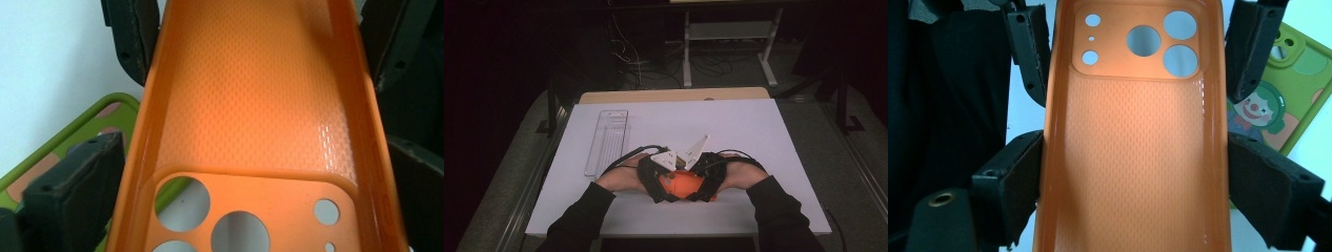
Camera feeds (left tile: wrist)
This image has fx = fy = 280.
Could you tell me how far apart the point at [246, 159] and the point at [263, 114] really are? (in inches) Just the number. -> 0.7
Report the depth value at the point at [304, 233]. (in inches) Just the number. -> 3.2
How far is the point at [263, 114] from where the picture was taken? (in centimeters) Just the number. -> 9.3
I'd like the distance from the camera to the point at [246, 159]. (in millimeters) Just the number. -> 94
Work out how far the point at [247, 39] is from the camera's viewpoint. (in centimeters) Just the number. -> 11.5
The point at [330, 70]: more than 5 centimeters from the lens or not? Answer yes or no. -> Yes.
